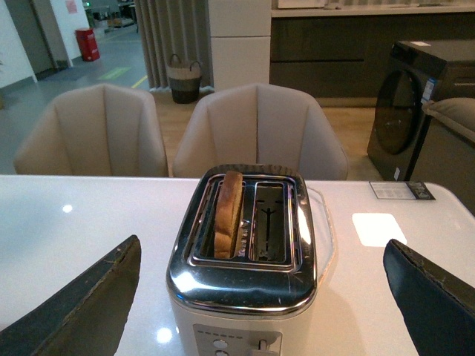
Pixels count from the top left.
Prompt: Report the distance the toaster at (x=245, y=282) lies ahead of the fingertips along the gripper's heading.
Response: 11.1 cm

Prompt: How far do I shift left or right to line up with the toaster at (x=245, y=282)?
Response: 0.1 cm left

Prompt: Using the camera on my hand, how far up or down is the toaster at (x=245, y=282) from where I point?
Response: 14.5 cm down

